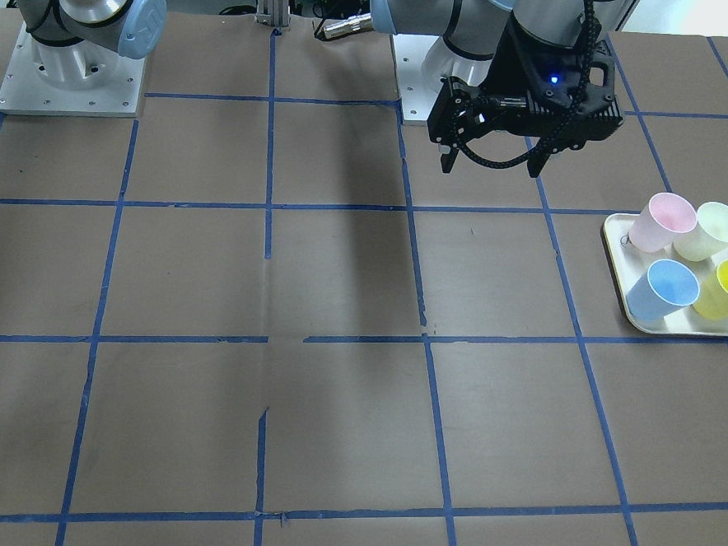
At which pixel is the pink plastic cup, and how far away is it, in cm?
(665, 216), 94.3 cm
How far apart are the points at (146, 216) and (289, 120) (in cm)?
32.2
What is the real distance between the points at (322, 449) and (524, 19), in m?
0.577
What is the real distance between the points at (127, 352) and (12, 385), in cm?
15.7
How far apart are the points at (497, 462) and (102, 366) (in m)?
0.565
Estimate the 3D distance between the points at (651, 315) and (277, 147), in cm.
66.1
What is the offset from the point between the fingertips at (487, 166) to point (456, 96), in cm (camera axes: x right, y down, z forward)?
-5.5, -4.8, -9.2
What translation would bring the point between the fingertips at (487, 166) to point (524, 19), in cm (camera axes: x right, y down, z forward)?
-1.8, -9.1, -15.5
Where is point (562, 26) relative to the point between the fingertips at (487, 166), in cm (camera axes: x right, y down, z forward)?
0.3, -7.7, -17.5
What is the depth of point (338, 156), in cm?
103.2
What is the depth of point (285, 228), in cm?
94.9
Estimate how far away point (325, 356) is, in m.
0.840
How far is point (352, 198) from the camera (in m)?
0.986
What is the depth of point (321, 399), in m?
0.812
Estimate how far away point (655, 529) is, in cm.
74.5
